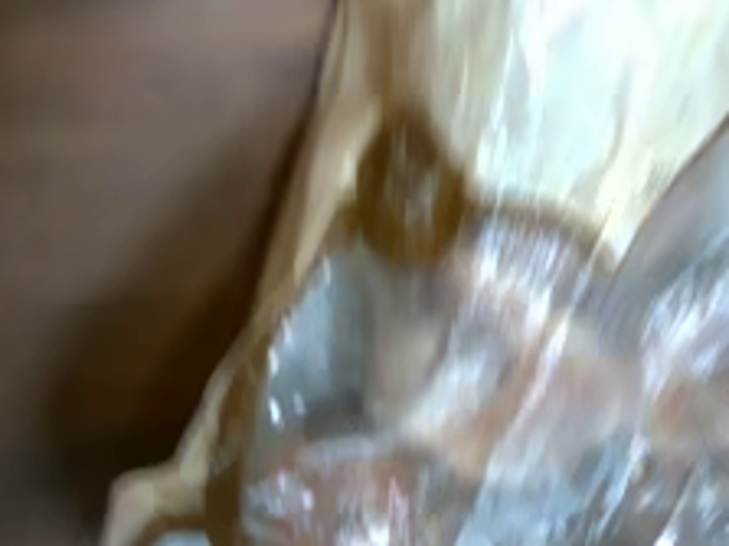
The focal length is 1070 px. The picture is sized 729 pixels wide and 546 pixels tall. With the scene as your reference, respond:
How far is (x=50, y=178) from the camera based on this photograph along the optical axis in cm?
15.9

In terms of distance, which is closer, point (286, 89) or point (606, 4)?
point (606, 4)

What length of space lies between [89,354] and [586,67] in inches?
3.41

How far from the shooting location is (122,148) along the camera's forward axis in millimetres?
159

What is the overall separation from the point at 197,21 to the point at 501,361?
62mm

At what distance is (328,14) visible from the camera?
0.157 meters

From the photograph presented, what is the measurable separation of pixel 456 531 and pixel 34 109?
8.3 centimetres

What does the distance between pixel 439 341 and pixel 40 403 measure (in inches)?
2.55

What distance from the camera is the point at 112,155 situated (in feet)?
0.523

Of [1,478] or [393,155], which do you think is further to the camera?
[1,478]

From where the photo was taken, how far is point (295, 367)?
0.153 m

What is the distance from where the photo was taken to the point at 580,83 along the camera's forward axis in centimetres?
13.6

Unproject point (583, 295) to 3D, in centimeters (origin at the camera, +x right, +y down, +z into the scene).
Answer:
(3.1, 0.3, 14.7)

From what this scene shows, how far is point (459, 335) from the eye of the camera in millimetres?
147

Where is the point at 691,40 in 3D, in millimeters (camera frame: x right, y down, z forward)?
(43, -31, 137)

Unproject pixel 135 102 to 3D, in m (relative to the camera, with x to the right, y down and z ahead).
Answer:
(-0.031, -0.023, 0.157)

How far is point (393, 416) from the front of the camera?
5.96 inches

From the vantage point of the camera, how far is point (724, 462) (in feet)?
0.532

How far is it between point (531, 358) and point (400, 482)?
0.086ft

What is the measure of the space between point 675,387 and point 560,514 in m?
0.026
